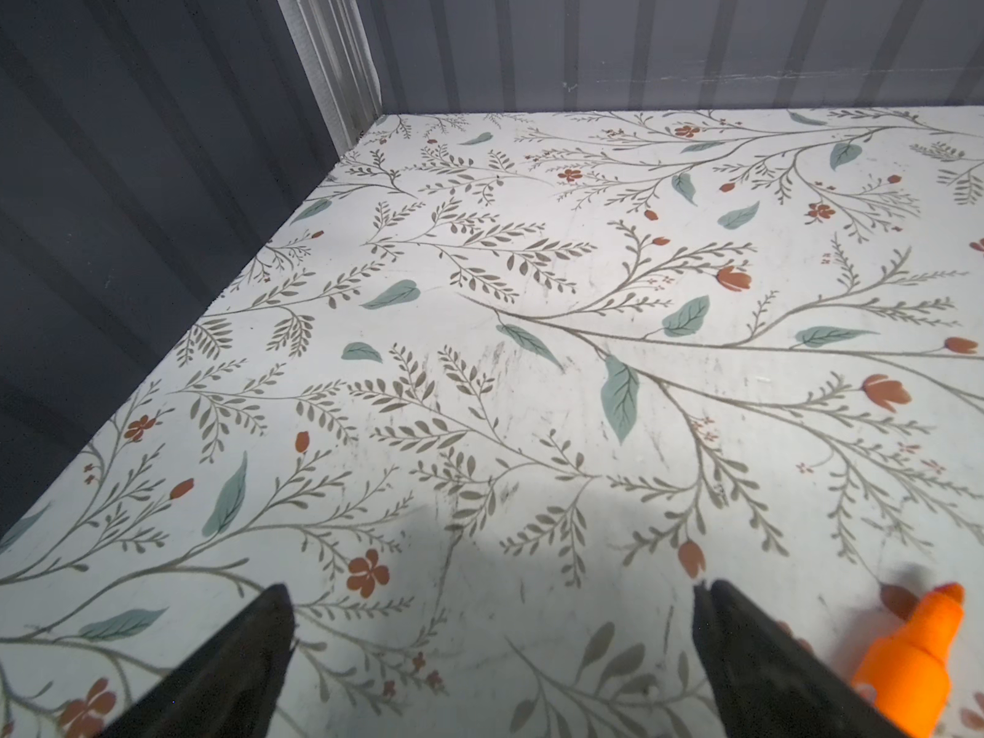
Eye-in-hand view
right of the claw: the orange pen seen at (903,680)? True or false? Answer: True
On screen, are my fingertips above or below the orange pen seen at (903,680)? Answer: Above
